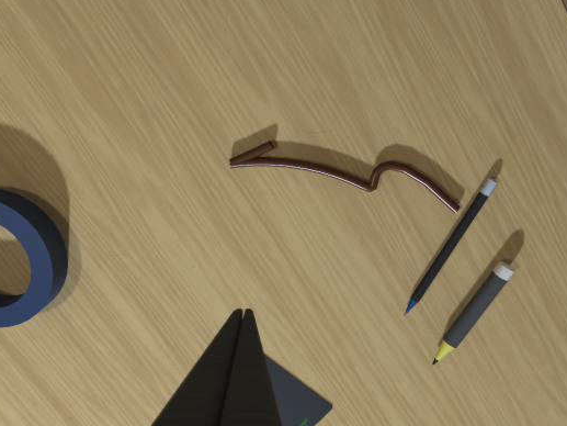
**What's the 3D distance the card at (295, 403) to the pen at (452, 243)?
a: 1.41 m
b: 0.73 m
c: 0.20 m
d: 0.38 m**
c: 0.20 m

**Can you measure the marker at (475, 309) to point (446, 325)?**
0.03 m

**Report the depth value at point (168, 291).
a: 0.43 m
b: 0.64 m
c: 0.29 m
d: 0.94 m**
a: 0.43 m

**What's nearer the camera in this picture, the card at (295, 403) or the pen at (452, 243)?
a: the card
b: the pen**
b: the pen

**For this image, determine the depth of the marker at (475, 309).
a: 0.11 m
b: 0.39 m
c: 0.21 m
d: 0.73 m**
b: 0.39 m

